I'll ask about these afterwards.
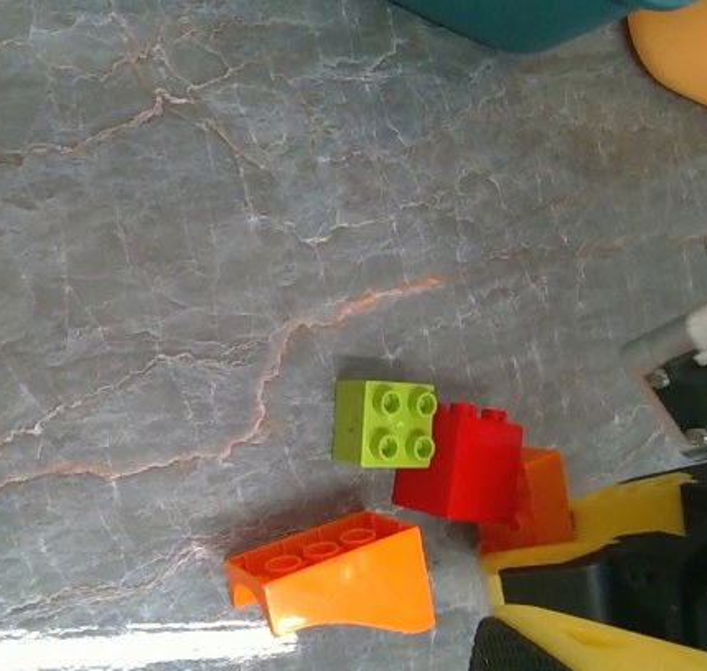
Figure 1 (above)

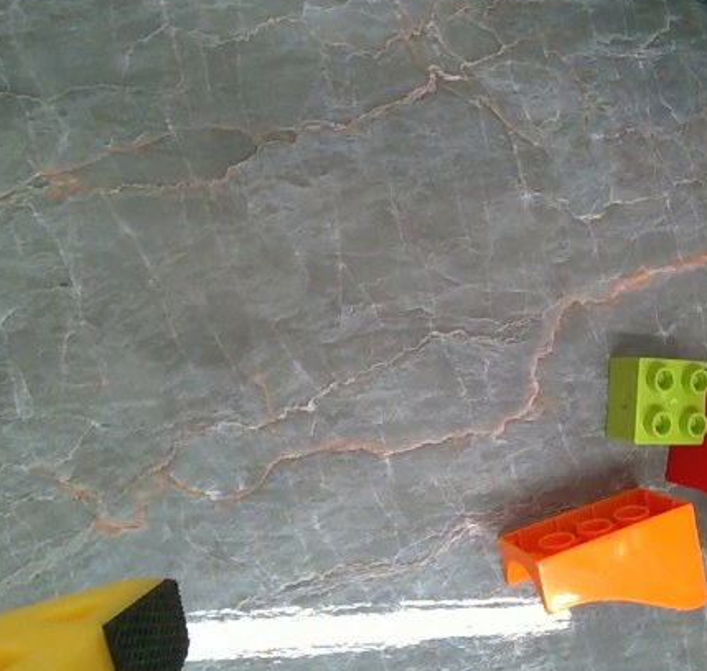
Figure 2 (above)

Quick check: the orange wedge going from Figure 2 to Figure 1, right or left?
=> Left.
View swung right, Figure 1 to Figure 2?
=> No.
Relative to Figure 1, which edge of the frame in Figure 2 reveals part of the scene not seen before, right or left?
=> Left.
